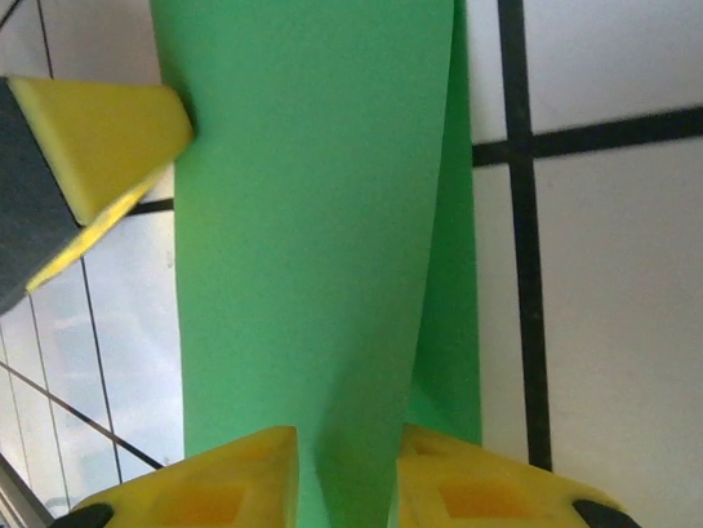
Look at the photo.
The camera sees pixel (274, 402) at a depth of 130 mm.
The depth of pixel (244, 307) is 134 mm.
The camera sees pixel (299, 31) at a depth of 105 mm.
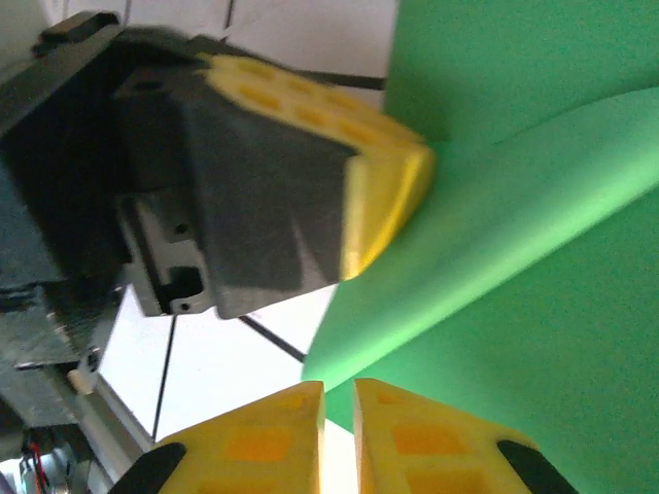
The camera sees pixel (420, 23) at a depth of 121 mm.
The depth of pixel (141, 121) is 77 mm.
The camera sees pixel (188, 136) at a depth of 77 mm.
